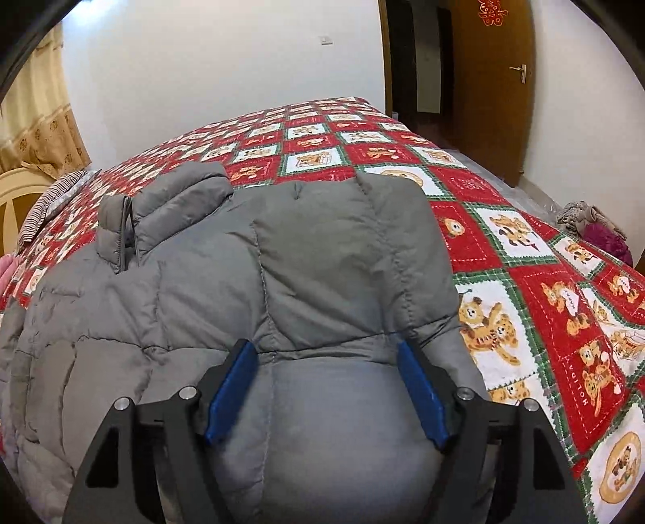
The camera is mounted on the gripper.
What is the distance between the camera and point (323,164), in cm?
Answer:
About 29.5 cm.
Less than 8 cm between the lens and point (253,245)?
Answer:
nope
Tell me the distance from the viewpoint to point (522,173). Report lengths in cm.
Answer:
Approximately 133.2 cm.
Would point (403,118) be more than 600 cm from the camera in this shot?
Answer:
nope
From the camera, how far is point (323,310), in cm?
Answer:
About 12.0 cm from the camera.
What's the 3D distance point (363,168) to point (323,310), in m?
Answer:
It comes to 0.216 m.
